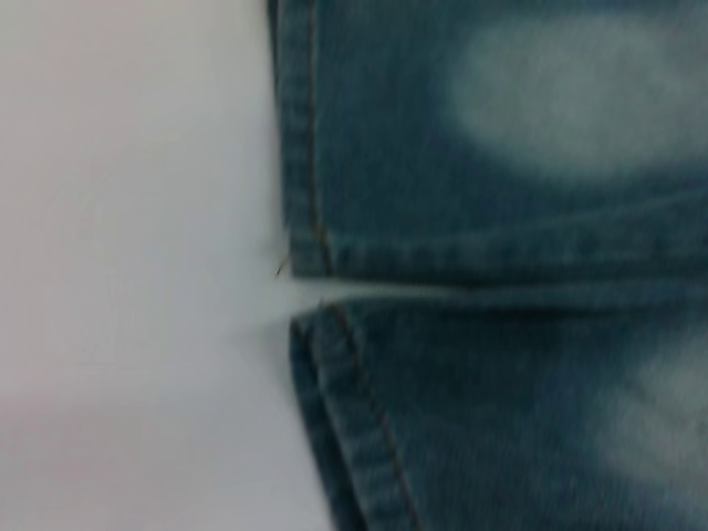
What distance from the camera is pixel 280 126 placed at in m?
0.314

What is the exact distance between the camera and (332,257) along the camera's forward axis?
28.0cm

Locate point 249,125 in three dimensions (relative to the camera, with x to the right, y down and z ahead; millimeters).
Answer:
(-46, -67, 317)

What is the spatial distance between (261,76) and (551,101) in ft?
0.451

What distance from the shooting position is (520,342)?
0.859 feet

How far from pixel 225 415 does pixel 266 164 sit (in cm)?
11.5

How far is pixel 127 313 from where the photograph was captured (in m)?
0.278

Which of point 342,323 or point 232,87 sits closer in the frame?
point 342,323

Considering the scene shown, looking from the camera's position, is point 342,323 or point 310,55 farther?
point 310,55

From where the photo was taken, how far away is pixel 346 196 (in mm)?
294

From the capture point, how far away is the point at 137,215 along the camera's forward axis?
0.298 m

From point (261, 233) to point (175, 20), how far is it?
0.442 ft

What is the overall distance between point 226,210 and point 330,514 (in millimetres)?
135

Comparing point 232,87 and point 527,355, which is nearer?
point 527,355

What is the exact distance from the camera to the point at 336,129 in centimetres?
31.1

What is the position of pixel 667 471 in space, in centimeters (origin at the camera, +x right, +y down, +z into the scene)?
(11.3, 7.2, 24.0)

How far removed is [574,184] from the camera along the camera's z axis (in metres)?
0.291

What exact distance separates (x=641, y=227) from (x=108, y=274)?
8.58 inches

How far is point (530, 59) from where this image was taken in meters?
0.323

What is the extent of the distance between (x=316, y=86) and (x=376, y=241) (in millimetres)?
90

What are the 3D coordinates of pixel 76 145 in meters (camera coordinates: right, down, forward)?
(-0.125, -0.057, 0.315)
